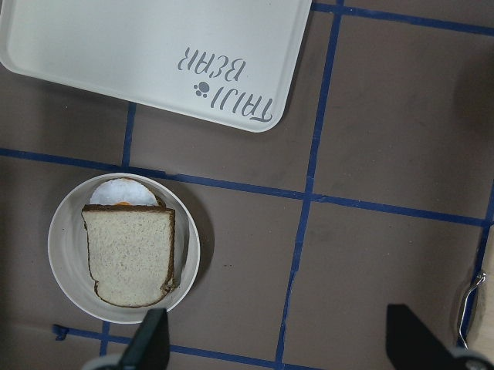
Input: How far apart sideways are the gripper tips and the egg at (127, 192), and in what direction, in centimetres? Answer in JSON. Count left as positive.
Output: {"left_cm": 16.8}
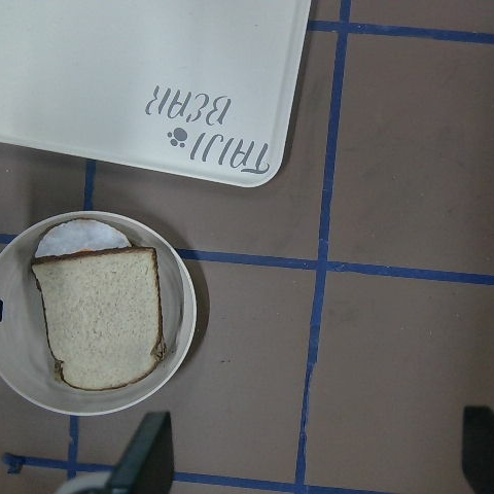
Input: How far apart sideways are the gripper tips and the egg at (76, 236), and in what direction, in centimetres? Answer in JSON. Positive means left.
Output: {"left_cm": 21.7}
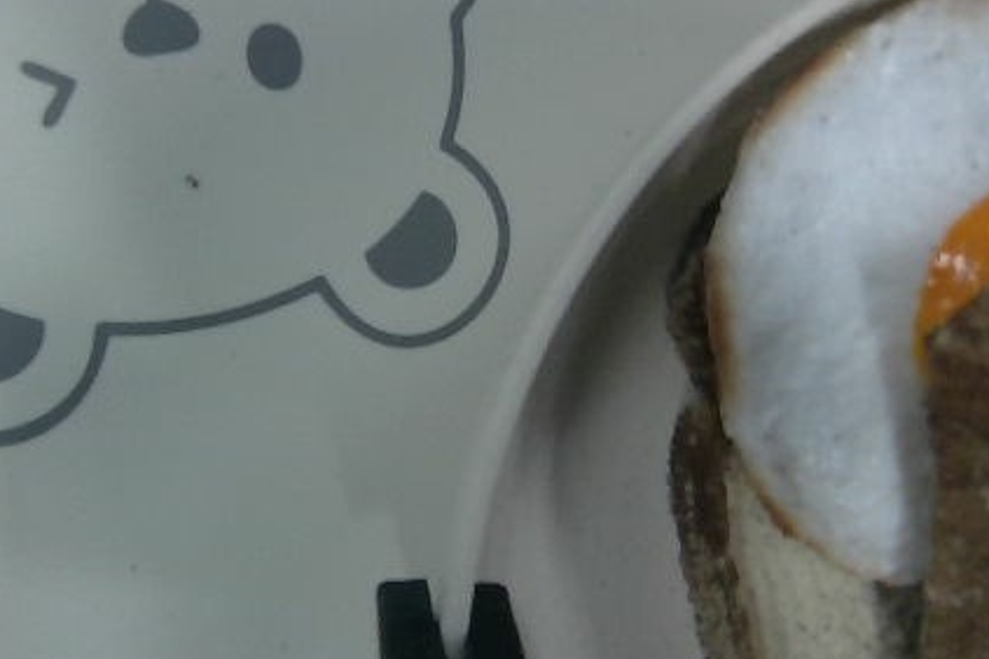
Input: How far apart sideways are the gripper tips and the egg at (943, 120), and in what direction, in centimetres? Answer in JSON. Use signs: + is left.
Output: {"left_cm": -7.5}
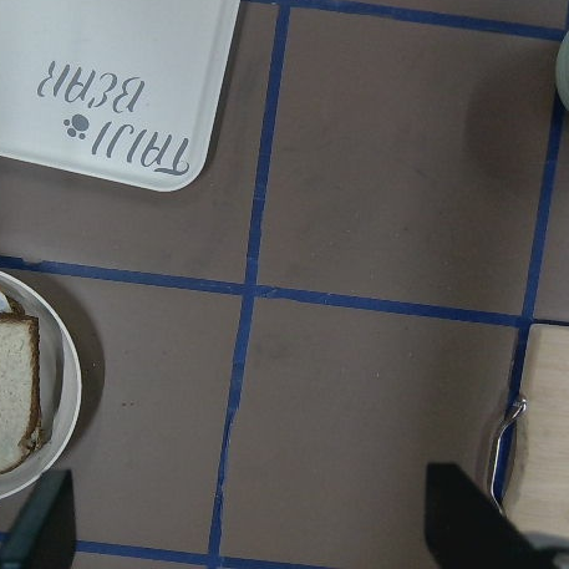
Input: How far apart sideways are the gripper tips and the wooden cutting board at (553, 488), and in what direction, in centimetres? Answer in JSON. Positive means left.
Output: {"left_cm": -28.2}
